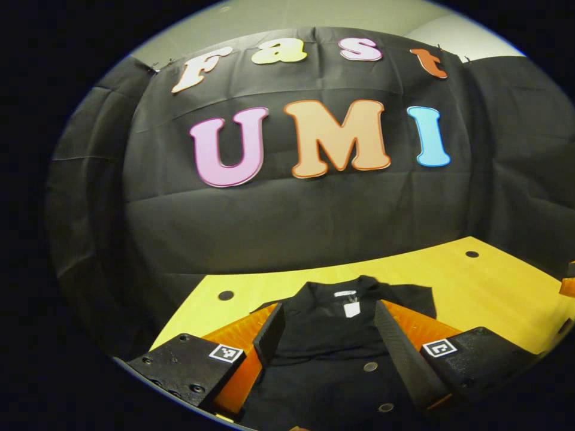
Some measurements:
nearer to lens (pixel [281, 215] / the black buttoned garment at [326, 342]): The black buttoned garment at [326, 342]
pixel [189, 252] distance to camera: 67.3 centimeters
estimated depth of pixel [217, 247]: 66.1 centimeters
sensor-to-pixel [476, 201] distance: 50.3 centimeters
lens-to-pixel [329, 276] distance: 55.0 centimeters
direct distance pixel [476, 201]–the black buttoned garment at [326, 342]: 84.4 centimeters
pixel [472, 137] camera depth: 44.5 centimeters
